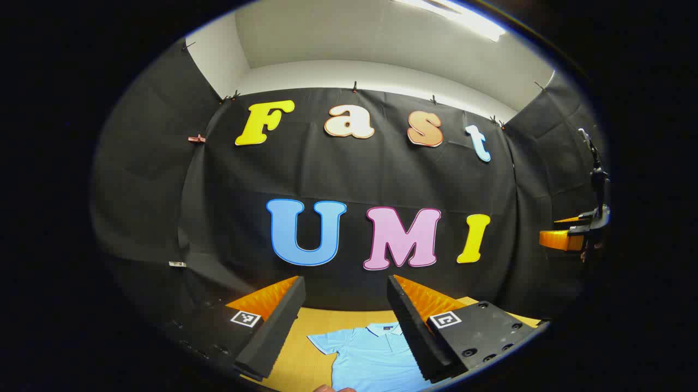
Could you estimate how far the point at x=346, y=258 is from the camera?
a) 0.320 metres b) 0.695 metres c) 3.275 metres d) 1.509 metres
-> b
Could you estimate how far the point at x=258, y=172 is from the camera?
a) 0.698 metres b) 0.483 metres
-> a
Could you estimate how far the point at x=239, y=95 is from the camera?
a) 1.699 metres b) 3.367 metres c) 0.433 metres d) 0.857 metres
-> d
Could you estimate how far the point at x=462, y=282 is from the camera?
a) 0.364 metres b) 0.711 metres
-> b
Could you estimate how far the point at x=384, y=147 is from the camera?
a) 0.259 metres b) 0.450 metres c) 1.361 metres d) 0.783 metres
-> d
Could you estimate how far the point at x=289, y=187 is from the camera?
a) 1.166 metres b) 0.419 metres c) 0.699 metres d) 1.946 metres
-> c
